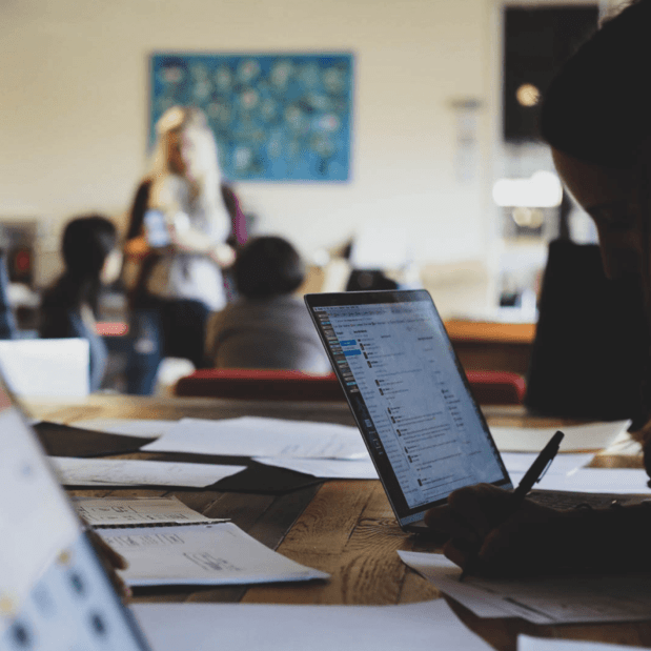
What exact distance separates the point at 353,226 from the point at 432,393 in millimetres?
5327

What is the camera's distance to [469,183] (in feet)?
20.0

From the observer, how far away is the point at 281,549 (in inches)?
29.6

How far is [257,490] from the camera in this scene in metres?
0.98

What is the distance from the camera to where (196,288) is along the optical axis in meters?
3.55

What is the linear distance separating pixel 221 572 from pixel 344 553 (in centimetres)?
14

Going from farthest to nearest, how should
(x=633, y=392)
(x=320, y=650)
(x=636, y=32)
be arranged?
1. (x=633, y=392)
2. (x=636, y=32)
3. (x=320, y=650)

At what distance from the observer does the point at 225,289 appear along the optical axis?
4088 millimetres

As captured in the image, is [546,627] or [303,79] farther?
[303,79]

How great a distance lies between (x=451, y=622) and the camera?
0.57m

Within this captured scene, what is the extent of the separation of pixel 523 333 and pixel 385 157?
3.26 meters

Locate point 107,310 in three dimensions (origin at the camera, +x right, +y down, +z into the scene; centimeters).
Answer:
(-143, -10, 561)

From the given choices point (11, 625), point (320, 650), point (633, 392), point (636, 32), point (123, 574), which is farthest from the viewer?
point (633, 392)

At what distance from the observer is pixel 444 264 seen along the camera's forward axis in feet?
19.6

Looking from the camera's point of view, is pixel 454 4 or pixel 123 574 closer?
pixel 123 574

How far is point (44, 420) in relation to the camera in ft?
4.93

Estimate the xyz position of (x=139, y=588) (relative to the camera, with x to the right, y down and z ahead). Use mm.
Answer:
(-132, 187, 605)

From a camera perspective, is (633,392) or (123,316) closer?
(633,392)

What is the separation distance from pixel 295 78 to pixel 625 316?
474 cm

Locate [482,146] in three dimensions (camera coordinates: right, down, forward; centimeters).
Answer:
(112, -127, 608)

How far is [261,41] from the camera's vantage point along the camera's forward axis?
20.5 ft

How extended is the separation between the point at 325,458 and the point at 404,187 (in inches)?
201

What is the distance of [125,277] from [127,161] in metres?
1.07
